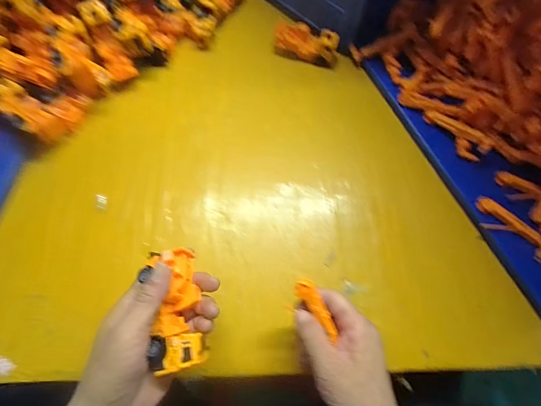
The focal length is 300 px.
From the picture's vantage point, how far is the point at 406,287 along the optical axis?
38.6 centimetres

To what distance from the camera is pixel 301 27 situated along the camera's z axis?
0.498 meters

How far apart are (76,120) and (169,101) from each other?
132mm

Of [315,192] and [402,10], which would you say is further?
[402,10]

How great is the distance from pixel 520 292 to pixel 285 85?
44.2 centimetres

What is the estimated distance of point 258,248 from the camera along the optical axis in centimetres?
39.0

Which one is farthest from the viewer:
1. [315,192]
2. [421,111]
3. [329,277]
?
[421,111]

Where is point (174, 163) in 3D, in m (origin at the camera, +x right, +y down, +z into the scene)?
(-0.137, -0.057, 0.436)

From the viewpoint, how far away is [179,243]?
0.389 m

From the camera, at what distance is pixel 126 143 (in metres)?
0.436

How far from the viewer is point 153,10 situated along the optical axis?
493 millimetres

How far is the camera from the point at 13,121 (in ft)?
1.240

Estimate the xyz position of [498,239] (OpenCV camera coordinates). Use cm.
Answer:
(30.2, 4.8, 40.1)

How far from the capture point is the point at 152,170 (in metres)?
0.427

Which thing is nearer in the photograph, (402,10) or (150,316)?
(150,316)

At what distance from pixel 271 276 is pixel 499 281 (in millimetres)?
289

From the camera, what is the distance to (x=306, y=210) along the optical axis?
1.354 ft

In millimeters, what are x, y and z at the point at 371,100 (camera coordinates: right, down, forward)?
(165, -168, 497)

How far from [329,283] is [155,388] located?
0.719ft

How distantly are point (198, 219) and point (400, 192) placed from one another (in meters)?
0.282

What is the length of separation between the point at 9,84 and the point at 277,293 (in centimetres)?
44.6

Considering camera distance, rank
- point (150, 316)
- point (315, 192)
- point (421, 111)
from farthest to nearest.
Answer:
point (421, 111), point (315, 192), point (150, 316)
